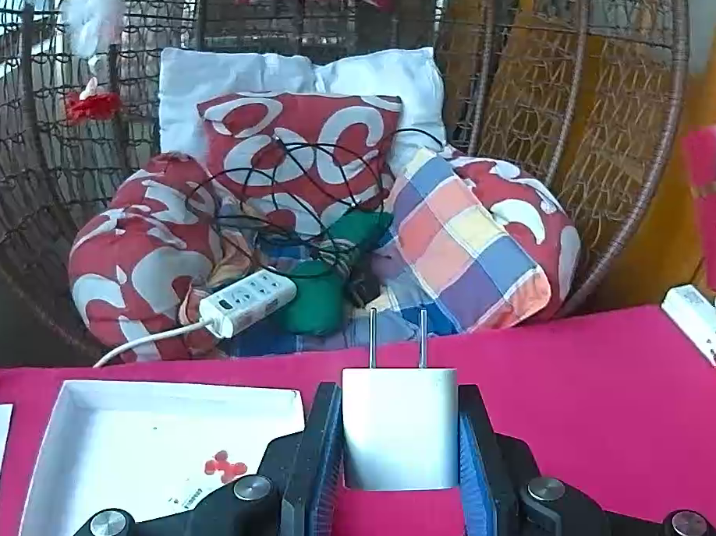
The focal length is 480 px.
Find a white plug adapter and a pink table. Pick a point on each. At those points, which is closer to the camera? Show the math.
White plug adapter: pixel (398, 433), depth ≈ 9.8 cm
Pink table: pixel (596, 423), depth ≈ 49.9 cm
Depths: 9.8 < 49.9
Closer to the camera: white plug adapter
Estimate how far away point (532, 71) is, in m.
0.80
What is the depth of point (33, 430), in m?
0.37
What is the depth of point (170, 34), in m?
0.74
